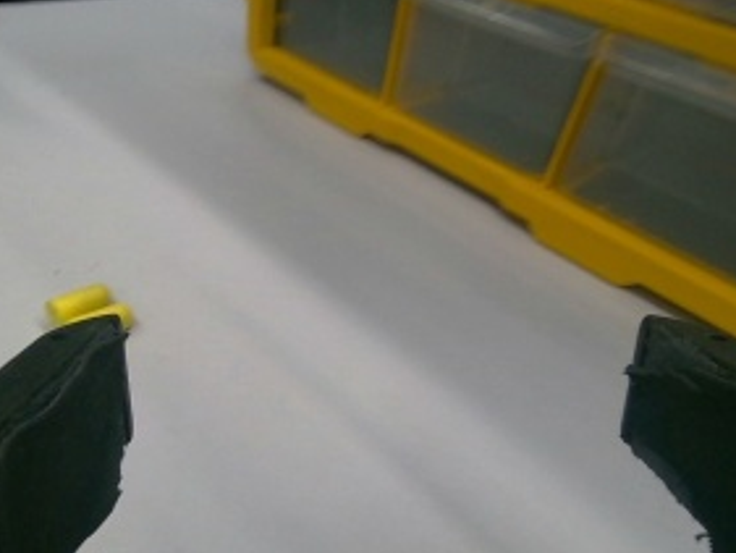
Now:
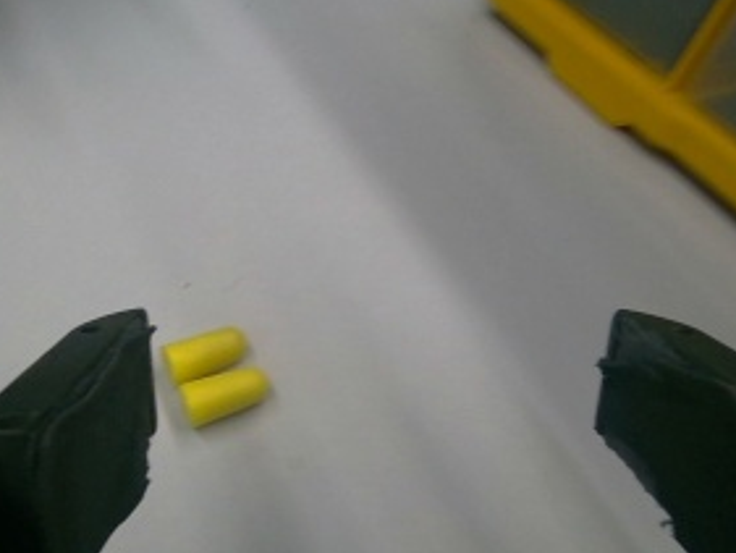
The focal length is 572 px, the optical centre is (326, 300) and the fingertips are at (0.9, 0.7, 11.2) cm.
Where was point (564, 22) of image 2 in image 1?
[309, 74]
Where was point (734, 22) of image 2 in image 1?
[406, 56]
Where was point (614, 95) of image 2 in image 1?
[353, 115]
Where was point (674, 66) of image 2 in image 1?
[381, 90]
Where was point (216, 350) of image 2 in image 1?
[90, 296]
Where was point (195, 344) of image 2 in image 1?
[72, 294]
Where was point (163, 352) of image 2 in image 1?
[48, 304]
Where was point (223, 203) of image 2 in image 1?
[74, 218]
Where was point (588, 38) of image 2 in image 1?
[326, 81]
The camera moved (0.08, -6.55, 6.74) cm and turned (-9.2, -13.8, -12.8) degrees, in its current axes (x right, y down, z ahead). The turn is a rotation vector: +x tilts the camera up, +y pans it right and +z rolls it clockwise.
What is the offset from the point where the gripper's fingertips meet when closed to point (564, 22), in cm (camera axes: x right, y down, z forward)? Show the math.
Same point in image 1: (309, 74)
Lens distortion: small
Corrected for the turn = (309, 74) rotated by (9.2, 13.8, 12.8) degrees = (521, -32)
Disparity in y = -32 - 22 = -54 px
Pixels from centre = -32 - 300 = -332 px
Depth = (focal length * move down - pixels from centre * move ahead) / disparity = (572 * (-6.55) - (-332) * 6.74) / (-54) = (-3746.6 - (-2237.68)) / (-54) = -1508.92 / (-54) = 27.9 cm
Right of the camera: about 11.8 cm
Down from the camera: about -13.8 cm
Offset = (right, down, depth) - fingertips = (11.8, -13.8, 27.9) - (0.9, 0.7, 11.2) = (10.9, -14.5, 16.7) cm
If I closed now, would that point be between the fingertips? no
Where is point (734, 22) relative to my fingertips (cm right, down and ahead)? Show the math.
Same point in image 1: (406, 56)
Lens distortion: small
Corrected for the turn = (406, 56) rotated by (9.2, 13.8, 12.8) degrees = (643, -42)
Disparity in x = 643 - 734 = -91 px
Pixels from centre = 643 - 326 = 317 px
Depth = (focal length * move right - pixels from centre * move ahead) / disparity = (572 * 0.08 - 317 * 6.74) / (-91) = (45.76 - 2136.58) / (-91) = -2090.82 / (-91) = 23.0 cm
Right of the camera: about 16.6 cm
Down from the camera: about -11.3 cm
Offset = (right, down, depth) - fingertips = (16.6, -11.3, 23.0) - (0.9, 0.7, 11.2) = (15.7, -12.0, 11.8) cm
If I closed now, would that point be between the fingertips? no
